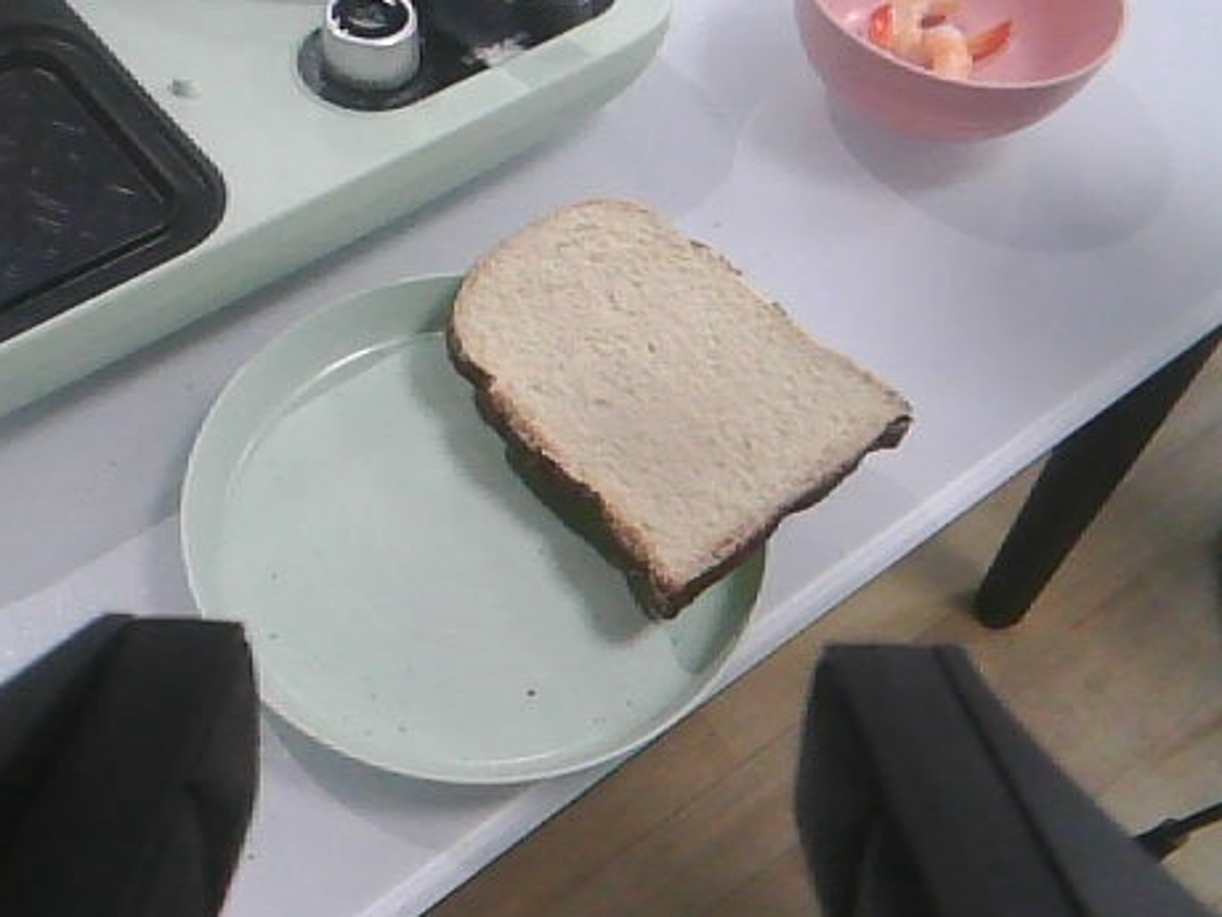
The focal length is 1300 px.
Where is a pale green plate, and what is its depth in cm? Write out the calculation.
Position in the image: (439, 628)
Edges: (237, 377), (638, 746)
Size in the image = sqrt((638 - 237)^2 + (746 - 377)^2) = 545 px
Real size: about 17.4 cm
Distance from the camera = focal length * real size / size in the image = 1300 * 17.4 / 545 = 41.5 cm
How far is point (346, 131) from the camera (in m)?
0.443
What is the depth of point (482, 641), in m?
0.401
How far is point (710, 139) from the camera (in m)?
0.548
